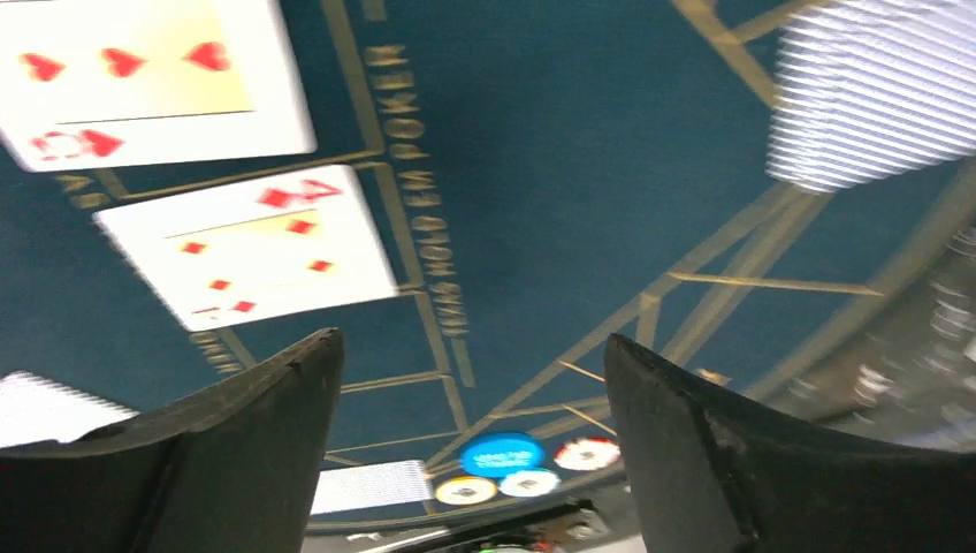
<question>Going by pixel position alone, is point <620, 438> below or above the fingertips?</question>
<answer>In the image, point <620, 438> is below the fingertips.</answer>
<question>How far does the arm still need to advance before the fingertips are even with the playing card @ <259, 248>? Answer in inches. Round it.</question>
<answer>About 2in, forward only.</answer>
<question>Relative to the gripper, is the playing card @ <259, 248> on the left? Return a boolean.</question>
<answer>True</answer>
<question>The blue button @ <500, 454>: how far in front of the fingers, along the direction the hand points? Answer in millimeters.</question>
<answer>About 34mm, forward only.</answer>
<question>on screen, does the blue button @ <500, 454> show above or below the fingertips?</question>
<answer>The blue button @ <500, 454> appears below the fingertips in the picture.</answer>
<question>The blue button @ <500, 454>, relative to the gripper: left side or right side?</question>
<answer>right</answer>
